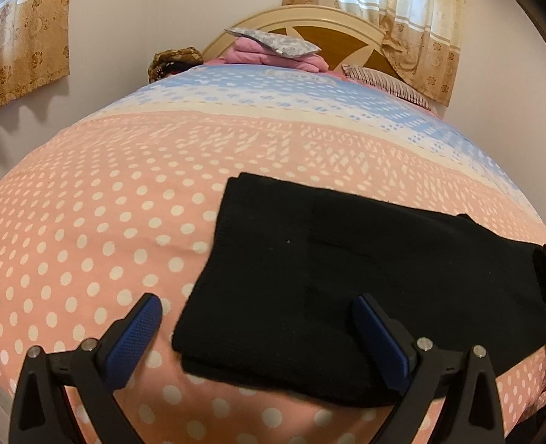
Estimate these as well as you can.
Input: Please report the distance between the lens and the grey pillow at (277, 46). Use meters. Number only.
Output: 0.965
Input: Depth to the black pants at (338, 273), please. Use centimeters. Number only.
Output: 11.9
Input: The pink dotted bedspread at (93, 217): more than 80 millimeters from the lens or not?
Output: Yes
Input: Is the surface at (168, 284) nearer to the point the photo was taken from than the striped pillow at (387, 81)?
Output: Yes
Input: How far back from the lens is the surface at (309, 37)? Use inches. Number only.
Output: 49.6
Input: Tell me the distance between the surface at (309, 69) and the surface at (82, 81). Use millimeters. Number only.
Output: 1325
